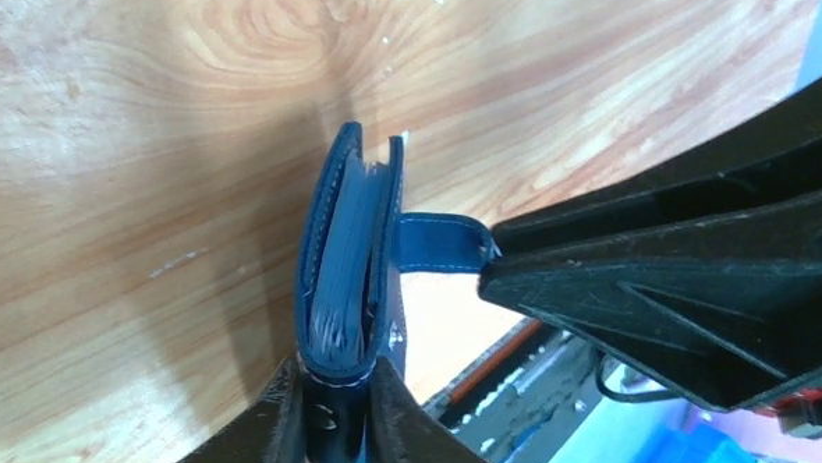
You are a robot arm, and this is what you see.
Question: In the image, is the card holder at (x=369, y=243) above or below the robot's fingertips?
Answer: Above.

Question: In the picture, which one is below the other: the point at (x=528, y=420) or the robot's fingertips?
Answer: The point at (x=528, y=420).

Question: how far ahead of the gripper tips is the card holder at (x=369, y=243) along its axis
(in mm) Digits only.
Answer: 18

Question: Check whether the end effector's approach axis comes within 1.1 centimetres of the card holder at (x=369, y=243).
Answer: No.

